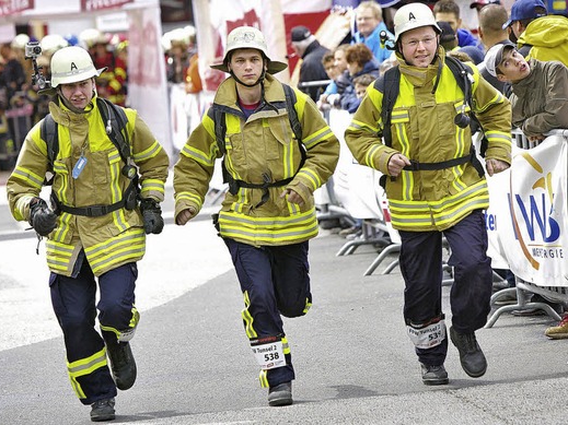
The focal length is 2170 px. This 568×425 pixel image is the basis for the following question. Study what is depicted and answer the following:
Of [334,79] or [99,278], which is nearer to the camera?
[99,278]

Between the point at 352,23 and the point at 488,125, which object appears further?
the point at 352,23

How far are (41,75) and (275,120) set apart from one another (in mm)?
1251

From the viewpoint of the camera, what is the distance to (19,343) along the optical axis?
15486 mm

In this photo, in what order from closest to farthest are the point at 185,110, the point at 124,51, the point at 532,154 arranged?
the point at 532,154 → the point at 185,110 → the point at 124,51

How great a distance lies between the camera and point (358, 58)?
806 inches

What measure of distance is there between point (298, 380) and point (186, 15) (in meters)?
51.7

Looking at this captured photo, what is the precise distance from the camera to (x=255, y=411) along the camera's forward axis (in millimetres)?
10807

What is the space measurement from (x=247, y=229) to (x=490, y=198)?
3.60 meters

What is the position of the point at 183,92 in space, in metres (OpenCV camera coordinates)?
(-1.73, -2.07, 37.39)

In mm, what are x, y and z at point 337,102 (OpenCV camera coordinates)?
(527, -1085, 21327)

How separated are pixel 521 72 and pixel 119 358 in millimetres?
3402

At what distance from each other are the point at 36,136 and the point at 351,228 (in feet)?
37.5

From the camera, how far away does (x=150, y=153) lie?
1166 centimetres

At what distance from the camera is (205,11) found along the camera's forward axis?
33.6 m

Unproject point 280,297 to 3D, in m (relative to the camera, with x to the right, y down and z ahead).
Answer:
(-0.02, 0.46, 11.67)

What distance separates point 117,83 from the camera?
150ft

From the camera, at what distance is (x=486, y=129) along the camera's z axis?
11690 millimetres

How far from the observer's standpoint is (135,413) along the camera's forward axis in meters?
11.6

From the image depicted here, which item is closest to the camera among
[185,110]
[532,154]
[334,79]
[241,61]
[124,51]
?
[241,61]

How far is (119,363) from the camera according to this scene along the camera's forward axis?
38.3ft

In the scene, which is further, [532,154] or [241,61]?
[532,154]

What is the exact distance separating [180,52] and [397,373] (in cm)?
3166
